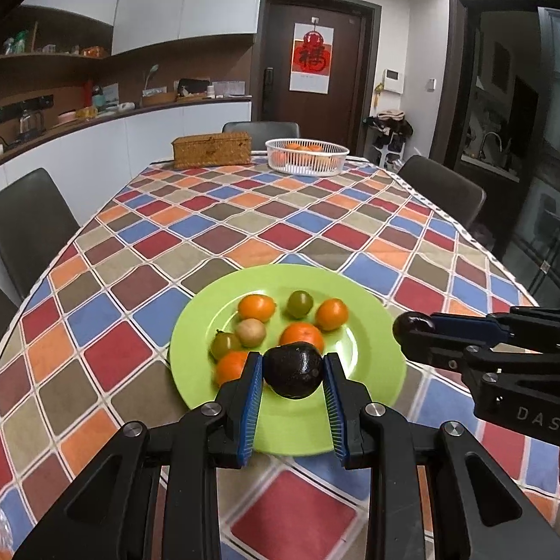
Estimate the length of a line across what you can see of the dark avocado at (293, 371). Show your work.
Real size ≈ 2.5 cm
Edges: (287, 344), (300, 398)
Size in pixels = √((300 − 287)² + (398 − 344)²) = 56 px
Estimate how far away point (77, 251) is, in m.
0.354
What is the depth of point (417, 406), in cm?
20.4
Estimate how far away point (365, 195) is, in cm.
60.9
